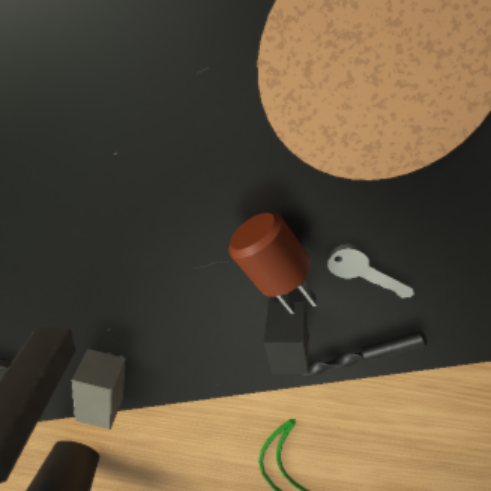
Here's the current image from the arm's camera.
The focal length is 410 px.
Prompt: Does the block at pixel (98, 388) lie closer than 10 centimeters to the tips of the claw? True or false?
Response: false

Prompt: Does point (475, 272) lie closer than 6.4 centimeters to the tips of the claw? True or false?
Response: false

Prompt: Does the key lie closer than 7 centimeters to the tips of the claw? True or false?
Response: false

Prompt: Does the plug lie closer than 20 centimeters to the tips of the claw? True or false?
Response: true

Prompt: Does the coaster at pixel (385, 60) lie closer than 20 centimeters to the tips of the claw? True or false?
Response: true

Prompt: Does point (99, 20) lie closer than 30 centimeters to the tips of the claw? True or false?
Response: true

